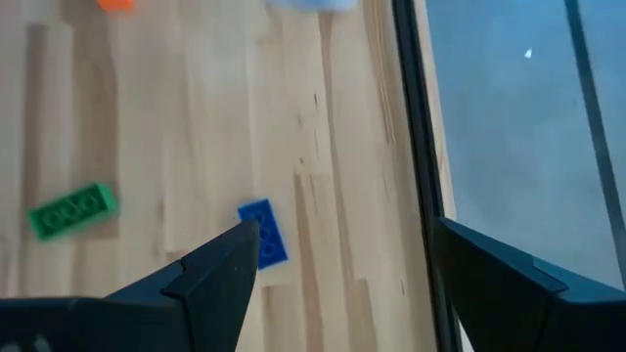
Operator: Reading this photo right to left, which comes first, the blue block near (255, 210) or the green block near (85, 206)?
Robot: the blue block
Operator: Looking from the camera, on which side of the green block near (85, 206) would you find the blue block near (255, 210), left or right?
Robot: right
